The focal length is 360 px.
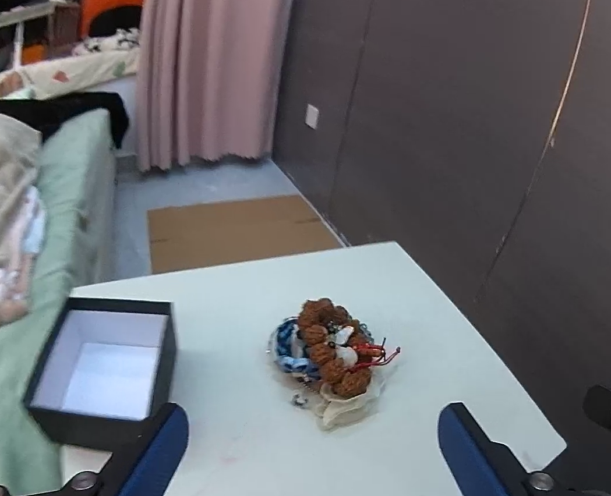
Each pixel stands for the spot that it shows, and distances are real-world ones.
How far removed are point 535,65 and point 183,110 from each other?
4.598 ft

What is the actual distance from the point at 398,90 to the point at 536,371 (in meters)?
0.816

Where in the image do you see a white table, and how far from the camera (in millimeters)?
[285, 492], 212 millimeters

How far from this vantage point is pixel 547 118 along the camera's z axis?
552 mm

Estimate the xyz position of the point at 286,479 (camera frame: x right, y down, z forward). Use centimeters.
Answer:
(-1.5, 16.6, 22.1)

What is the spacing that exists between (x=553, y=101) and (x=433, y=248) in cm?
50.0

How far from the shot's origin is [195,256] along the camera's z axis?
1.159 m

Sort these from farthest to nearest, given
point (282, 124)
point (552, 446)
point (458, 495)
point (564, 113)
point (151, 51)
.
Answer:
point (282, 124) → point (151, 51) → point (564, 113) → point (552, 446) → point (458, 495)

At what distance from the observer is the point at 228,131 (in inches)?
66.81

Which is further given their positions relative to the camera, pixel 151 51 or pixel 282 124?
pixel 282 124

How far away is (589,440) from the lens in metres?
0.460

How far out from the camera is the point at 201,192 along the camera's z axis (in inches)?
60.63

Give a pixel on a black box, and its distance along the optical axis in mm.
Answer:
(105,367), 274 mm

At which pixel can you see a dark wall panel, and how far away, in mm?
[512,107], 623 mm

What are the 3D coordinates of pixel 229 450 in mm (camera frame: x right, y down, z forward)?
(-59, 151, 235)

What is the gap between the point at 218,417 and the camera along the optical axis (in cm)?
25.9

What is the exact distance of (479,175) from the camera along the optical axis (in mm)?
739

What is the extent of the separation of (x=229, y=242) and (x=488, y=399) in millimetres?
1063

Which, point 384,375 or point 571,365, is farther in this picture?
point 571,365

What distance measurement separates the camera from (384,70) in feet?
3.259
